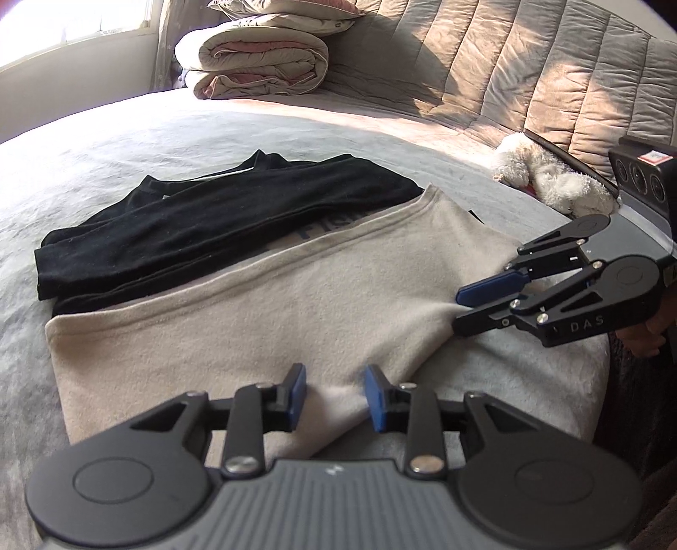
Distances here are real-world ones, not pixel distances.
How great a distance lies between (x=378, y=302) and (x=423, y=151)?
0.488m

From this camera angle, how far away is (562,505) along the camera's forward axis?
0.126ft

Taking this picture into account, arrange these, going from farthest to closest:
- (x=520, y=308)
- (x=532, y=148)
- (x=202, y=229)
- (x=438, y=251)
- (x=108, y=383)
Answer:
(x=532, y=148), (x=438, y=251), (x=202, y=229), (x=520, y=308), (x=108, y=383)

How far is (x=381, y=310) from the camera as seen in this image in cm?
20.8

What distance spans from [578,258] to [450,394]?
13.6cm

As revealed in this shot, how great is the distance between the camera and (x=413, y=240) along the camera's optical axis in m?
0.281

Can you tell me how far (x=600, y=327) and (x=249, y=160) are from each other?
0.405m

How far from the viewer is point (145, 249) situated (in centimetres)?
21.1

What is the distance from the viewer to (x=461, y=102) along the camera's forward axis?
2.452 feet

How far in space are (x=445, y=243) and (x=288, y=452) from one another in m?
0.235

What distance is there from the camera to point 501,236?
289 millimetres

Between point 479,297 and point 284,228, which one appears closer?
point 479,297

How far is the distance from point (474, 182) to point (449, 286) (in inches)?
13.51

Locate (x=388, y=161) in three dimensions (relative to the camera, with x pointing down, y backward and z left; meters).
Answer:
(-0.225, -0.484, -0.091)

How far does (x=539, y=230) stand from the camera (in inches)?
15.17

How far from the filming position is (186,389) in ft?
0.459

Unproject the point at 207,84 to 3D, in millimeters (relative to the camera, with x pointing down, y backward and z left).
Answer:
(-715, -819, 422)

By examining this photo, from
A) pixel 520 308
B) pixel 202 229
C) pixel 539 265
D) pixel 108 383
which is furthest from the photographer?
pixel 202 229

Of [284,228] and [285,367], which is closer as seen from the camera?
[285,367]

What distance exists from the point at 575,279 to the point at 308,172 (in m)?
0.294

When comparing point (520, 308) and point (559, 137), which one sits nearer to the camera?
point (520, 308)

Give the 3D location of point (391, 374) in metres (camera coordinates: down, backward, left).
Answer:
(0.042, -0.168, -0.032)

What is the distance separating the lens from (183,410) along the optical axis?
83 mm
